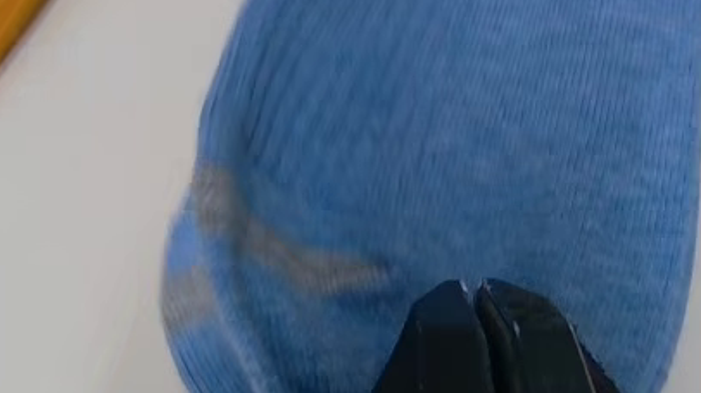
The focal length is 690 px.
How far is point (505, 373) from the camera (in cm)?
7.2
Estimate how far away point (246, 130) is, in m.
0.112
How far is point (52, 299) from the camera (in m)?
0.112
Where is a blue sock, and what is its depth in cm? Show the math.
Location: (456, 90)
Edges: (204, 108), (695, 187)
Apparent size = sqrt((695 - 204)^2 + (187 - 108)^2) = 497 px
Real size ≈ 8.0 cm
Distance = focal length * real size / apparent size = 690 * 8.0 / 497 = 11.1 cm
